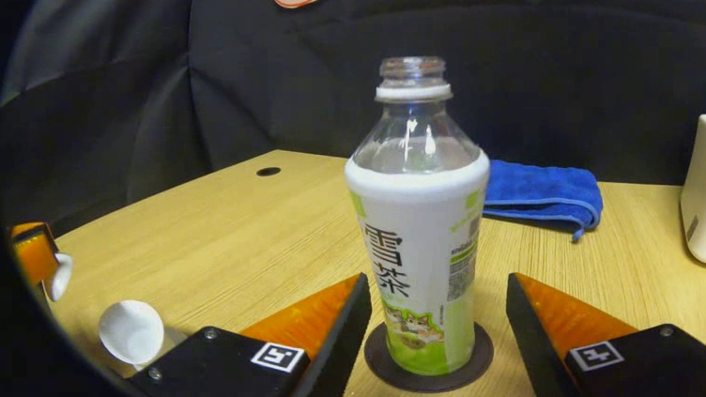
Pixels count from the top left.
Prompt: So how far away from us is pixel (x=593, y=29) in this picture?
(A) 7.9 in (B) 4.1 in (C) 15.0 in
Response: A

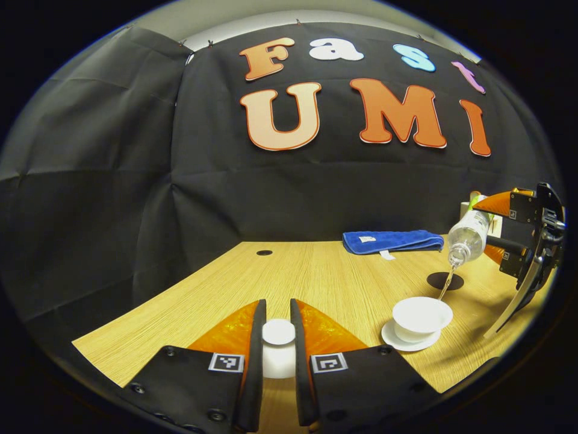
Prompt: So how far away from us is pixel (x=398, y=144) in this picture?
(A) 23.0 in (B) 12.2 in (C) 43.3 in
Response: A

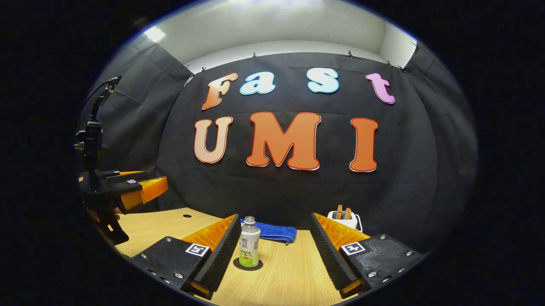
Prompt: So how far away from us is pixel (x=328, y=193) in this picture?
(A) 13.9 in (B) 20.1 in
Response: B

